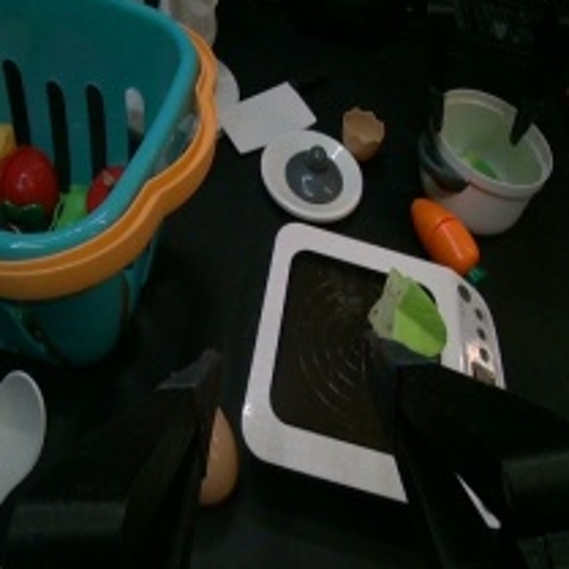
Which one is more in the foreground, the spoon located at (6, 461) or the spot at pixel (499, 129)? spoon located at (6, 461)
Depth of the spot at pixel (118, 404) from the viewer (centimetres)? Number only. 30.7
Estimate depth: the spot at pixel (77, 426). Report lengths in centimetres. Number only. 29.5
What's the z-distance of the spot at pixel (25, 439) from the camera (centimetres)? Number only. 27.0
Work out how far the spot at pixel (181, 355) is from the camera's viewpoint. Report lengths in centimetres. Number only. 33.3
